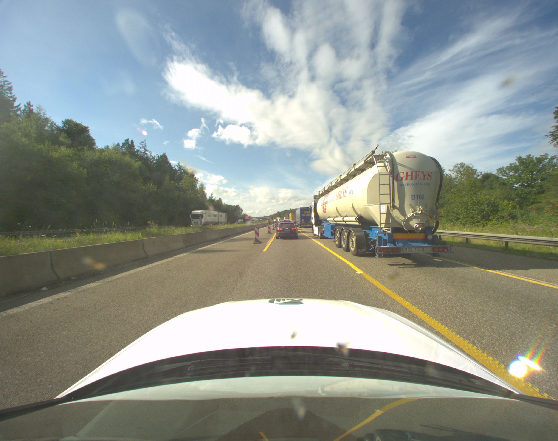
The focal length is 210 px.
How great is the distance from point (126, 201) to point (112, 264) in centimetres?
3328

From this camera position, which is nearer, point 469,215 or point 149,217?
point 469,215

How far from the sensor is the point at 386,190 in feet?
21.6

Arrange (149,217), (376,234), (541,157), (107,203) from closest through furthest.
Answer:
(376,234), (107,203), (149,217), (541,157)

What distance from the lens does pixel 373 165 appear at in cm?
728

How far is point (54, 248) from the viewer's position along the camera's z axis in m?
5.76

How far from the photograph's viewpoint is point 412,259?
6978 mm

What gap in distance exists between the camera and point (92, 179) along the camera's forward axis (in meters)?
31.2

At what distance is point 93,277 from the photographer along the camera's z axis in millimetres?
5837

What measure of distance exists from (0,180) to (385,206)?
111 ft

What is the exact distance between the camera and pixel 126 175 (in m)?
34.9

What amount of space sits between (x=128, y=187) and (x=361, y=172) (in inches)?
1537

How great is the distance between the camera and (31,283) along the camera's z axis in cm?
495

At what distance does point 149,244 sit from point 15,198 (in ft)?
84.0

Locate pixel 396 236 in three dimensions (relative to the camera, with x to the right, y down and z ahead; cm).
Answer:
(356, 53, 657)

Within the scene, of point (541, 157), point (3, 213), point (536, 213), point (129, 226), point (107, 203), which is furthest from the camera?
point (541, 157)

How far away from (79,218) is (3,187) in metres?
10.2

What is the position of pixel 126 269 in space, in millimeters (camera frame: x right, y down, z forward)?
(-5031, 1606, 6727)

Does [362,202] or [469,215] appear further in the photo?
[469,215]

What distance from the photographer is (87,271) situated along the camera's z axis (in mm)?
6339

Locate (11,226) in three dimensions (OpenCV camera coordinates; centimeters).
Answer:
(-2789, 76, 2143)

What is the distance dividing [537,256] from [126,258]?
15.4 meters

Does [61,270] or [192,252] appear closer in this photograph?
[61,270]
